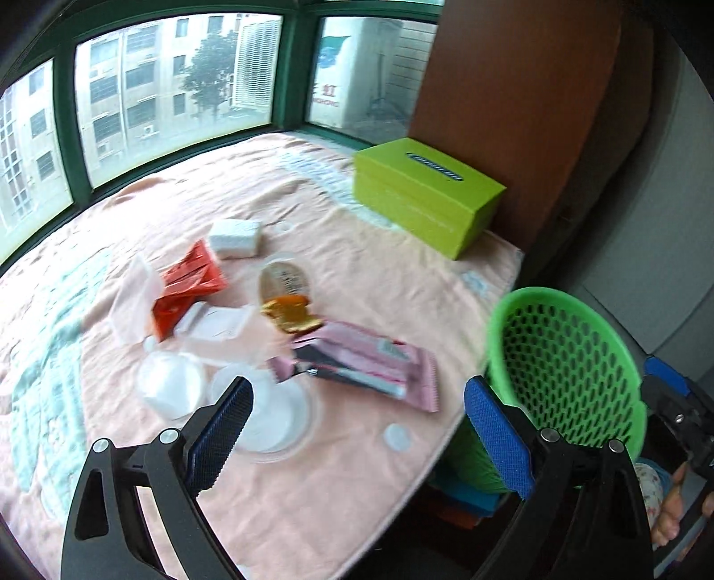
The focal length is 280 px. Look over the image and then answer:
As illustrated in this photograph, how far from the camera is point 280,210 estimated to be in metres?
0.391

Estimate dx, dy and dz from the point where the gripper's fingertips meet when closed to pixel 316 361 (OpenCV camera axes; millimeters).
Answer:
(-30, 10, 76)

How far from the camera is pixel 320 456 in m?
0.188

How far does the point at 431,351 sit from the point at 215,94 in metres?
0.773

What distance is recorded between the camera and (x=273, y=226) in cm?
36.5

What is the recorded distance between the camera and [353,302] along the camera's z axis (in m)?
0.295

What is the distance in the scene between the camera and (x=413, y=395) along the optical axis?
20.7 cm

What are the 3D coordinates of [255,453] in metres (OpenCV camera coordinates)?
(-0.078, 0.116, 0.180)

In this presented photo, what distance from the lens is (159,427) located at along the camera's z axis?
0.172 meters

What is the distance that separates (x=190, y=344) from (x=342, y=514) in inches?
7.23

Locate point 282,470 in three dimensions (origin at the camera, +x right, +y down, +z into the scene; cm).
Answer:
(-5.6, 12.6, 17.6)

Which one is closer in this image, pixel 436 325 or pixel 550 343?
pixel 436 325

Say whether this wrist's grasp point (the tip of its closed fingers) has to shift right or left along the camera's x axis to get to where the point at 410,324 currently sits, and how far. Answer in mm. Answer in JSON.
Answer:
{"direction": "right", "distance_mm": 57}

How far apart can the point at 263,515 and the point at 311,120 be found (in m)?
0.941

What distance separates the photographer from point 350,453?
0.193 m

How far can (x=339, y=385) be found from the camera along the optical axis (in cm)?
23.0

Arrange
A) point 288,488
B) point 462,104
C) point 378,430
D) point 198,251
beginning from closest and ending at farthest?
point 288,488, point 378,430, point 198,251, point 462,104

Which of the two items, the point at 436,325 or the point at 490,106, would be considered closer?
the point at 436,325

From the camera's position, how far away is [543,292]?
0.313 meters

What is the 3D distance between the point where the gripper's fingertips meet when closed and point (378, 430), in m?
0.106

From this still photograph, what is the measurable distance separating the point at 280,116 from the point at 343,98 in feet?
0.978

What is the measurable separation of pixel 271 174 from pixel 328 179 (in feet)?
0.367

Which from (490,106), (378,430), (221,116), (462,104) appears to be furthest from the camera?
(221,116)

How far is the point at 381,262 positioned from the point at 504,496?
42.9 cm

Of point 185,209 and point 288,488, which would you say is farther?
point 185,209

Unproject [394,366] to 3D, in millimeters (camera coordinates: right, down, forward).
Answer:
(31, 51, 219)

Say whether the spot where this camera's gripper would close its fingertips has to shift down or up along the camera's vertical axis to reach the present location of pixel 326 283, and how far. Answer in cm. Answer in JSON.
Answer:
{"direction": "up", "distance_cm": 5.7}
